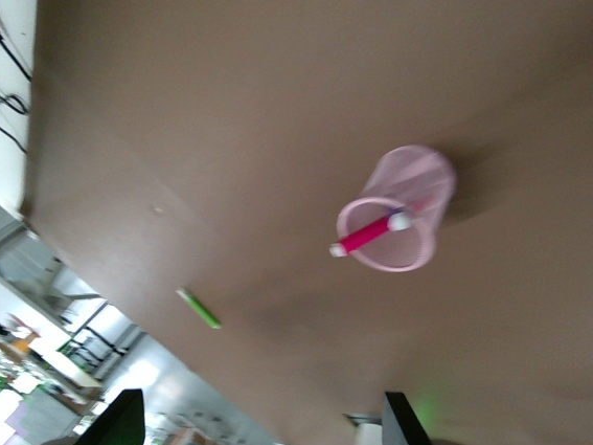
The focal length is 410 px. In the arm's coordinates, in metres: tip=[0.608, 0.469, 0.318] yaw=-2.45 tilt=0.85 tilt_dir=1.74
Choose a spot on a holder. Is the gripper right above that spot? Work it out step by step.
Holder: at (415, 200)
Spot straight below the gripper: (455, 85)
Error right in the picture ≈ 0.004 m
Error up in the picture ≈ -0.069 m
Picture right, in the arm's axes = (cos(yaw), sin(yaw)) = (cos(-2.45), sin(-2.45)) = (-0.770, -0.638)
Picture up, in the arm's axes = (-sin(yaw), cos(yaw)) = (0.638, -0.770)
Move = error right * picture right + error up * picture up = 0.004 * (-0.770, -0.638) + (-0.069) * (0.638, -0.770) = (-0.047, 0.051) m
Goal = tip + move = (0.608, 0.469) + (-0.047, 0.051) = (0.561, 0.520) m
Distance to move = sqrt((-0.047)^2 + 0.051^2) = 0.069 m
Lined up (within 0.02 m)? 0.069 >= 0.02, so no
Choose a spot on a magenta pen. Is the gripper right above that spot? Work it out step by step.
Magenta pen: at (368, 235)
Spot straight below the gripper: (455, 85)
Error right in the picture ≈ -0.029 m
Error up in the picture ≈ -0.115 m
Picture right, in the arm's axes = (cos(yaw), sin(yaw)) = (cos(-2.45), sin(-2.45)) = (-0.770, -0.638)
Picture up, in the arm's axes = (-sin(yaw), cos(yaw)) = (0.638, -0.770)
Move = error right * picture right + error up * picture up = -0.029 * (-0.770, -0.638) + (-0.115) * (0.638, -0.770) = (-0.051, 0.107) m
Goal = tip + move = (0.608, 0.469) + (-0.051, 0.107) = (0.557, 0.576) m
Distance to move = sqrt((-0.051)^2 + 0.107^2) = 0.119 m
Lined up (within 0.02 m)? 0.119 >= 0.02, so no
